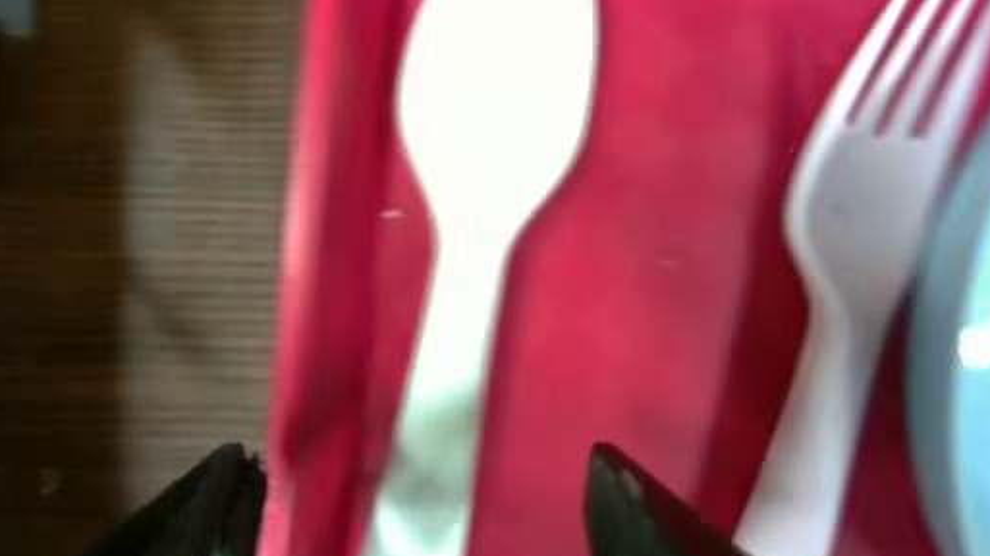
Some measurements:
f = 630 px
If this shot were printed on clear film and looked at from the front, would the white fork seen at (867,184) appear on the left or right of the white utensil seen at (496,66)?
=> right
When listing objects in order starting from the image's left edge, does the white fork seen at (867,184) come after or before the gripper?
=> after
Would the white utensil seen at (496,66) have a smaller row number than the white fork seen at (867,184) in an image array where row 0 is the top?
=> yes
